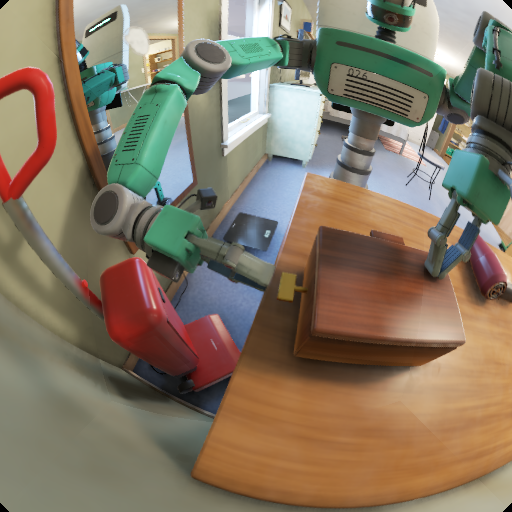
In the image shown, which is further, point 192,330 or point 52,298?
point 192,330

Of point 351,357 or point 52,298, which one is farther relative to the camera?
point 52,298

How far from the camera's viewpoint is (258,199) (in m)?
1.688

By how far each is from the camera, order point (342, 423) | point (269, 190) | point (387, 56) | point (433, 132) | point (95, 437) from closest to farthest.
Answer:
1. point (95, 437)
2. point (342, 423)
3. point (387, 56)
4. point (269, 190)
5. point (433, 132)

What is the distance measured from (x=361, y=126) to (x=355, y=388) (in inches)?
27.86

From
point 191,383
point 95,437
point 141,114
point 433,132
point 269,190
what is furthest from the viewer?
point 433,132

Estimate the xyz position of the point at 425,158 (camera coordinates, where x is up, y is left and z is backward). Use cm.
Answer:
(111.1, -193.2, -172.2)

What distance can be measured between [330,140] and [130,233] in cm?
339.4

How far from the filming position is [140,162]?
23.8 cm

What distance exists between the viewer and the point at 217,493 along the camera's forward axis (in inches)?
4.47

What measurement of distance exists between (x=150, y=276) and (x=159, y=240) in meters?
0.278

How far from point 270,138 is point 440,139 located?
523.7cm

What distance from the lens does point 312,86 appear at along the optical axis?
5.618 ft

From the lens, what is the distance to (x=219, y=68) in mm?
284

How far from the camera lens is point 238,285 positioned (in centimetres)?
117.1

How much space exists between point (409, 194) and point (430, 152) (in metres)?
3.559

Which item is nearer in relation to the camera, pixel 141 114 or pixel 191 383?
pixel 141 114

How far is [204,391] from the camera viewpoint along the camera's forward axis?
80.1cm

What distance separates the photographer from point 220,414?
18.2 cm

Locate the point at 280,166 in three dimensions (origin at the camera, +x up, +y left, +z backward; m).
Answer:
(0.934, -0.256, -2.095)

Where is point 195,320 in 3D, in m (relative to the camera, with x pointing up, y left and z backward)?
(-0.303, 0.285, -0.950)

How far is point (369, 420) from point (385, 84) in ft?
2.391

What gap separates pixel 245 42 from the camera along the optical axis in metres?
0.322
